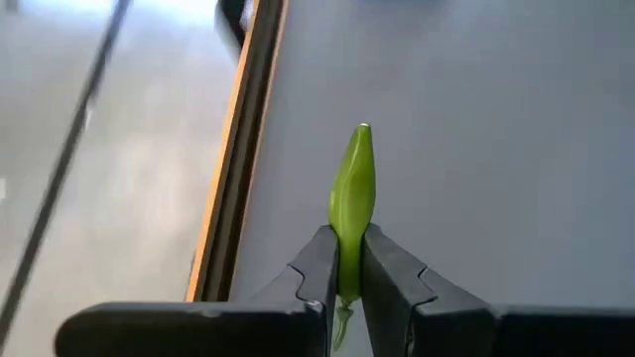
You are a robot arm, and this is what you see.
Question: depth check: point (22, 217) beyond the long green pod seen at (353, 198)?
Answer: yes

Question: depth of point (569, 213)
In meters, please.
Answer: ~0.234 m

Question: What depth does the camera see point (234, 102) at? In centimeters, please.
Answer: ~29.9 cm

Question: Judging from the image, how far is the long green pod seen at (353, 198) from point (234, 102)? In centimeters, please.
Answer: ~23.4 cm

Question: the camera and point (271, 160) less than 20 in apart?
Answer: yes

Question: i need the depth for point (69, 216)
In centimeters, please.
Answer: ~132.2 cm

